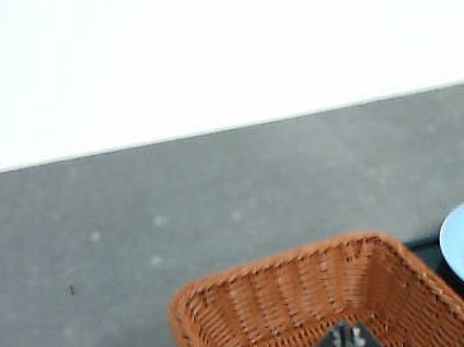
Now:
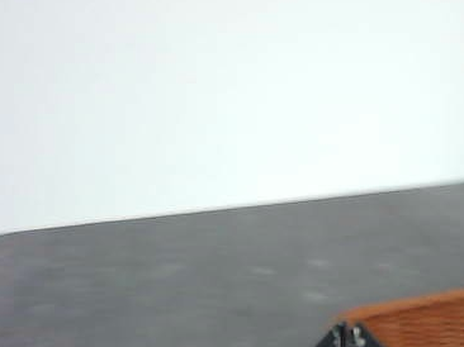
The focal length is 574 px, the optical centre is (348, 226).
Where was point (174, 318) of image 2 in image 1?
out of view
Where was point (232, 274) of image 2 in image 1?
[58, 244]
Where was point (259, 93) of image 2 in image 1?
[65, 26]
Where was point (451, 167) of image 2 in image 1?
[302, 97]
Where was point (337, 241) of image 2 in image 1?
[181, 192]
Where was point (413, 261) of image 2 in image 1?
[264, 208]
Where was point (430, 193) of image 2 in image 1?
[281, 127]
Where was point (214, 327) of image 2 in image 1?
[38, 311]
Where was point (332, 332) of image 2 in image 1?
on the gripper
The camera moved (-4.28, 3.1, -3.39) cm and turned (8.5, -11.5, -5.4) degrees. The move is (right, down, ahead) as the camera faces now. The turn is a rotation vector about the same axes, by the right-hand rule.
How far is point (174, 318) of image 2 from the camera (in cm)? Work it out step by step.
Match in image 1: out of view, so can't triangulate
Depth ≈ 57.6 cm
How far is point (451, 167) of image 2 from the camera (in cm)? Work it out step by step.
Match in image 1: (302, 97)
Lens distortion: small
With the camera's turn undone = (302, 97) rotated by (-8.5, 11.5, 5.4) degrees = (426, 186)
Parallax in x = 426 - 451 = -25 px
Pixels from centre = 426 - 348 = 78 px
Depth = (focal length × move right - pixels from centre × move ahead) / parallax = (574 × (-4.28) - 78 × (-3.39)) / (-25) = (-2456.72 - (-264.42)) / (-25) = -2192.3 / (-25) = 87.7 cm
